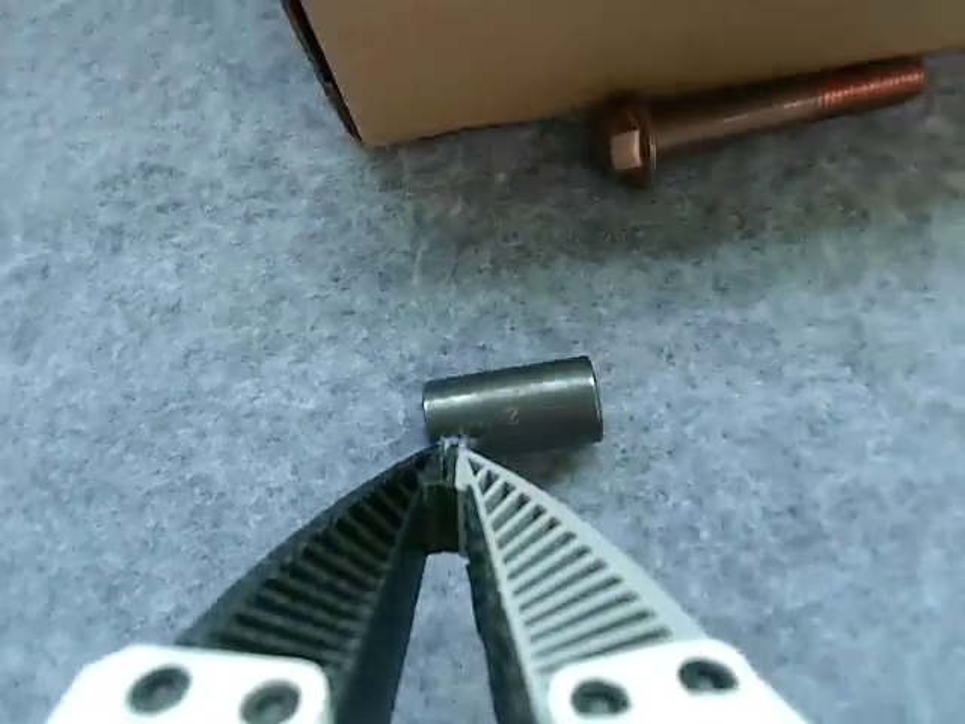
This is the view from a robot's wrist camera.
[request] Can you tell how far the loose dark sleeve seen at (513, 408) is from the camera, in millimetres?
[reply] 131 millimetres
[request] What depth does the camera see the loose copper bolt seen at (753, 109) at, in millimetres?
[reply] 149 millimetres
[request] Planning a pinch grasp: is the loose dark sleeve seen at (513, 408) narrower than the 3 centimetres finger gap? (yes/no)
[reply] Yes
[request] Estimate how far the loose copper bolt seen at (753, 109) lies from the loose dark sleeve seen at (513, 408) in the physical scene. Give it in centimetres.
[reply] 9 centimetres
